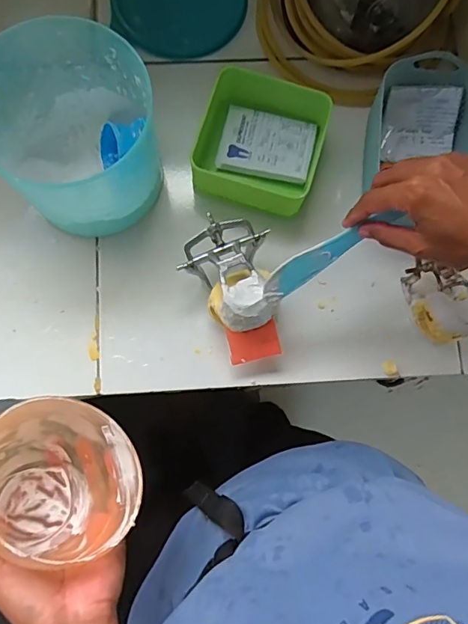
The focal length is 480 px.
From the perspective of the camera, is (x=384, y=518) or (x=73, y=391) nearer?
(x=384, y=518)

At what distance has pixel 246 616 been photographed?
28.5cm

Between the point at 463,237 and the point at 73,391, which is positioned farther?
the point at 73,391

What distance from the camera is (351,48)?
57.9cm

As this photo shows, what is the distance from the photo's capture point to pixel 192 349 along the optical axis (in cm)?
52.9

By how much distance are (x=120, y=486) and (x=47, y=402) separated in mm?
91

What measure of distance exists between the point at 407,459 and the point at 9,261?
1181mm

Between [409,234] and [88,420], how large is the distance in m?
0.298

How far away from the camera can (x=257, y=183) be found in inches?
21.27

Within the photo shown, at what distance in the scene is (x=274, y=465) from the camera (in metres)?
0.525

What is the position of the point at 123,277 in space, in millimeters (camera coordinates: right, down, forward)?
(-125, -38, 539)

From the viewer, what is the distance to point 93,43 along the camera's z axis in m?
0.443

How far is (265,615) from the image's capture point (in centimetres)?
28.4

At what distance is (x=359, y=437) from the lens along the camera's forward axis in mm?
1357

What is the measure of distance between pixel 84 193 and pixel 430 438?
1206 mm

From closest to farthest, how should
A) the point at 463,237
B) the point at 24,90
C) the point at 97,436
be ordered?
1. the point at 463,237
2. the point at 97,436
3. the point at 24,90

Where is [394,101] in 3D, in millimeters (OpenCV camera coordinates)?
(186, -244, 552)

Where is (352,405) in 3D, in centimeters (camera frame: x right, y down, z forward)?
(33.3, 26.2, 137.0)

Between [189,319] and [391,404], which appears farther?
[391,404]

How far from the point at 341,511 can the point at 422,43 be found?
581 millimetres

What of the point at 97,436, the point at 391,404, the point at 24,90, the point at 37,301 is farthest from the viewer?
the point at 391,404

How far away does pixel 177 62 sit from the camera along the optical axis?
0.592 metres

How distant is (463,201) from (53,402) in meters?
0.345
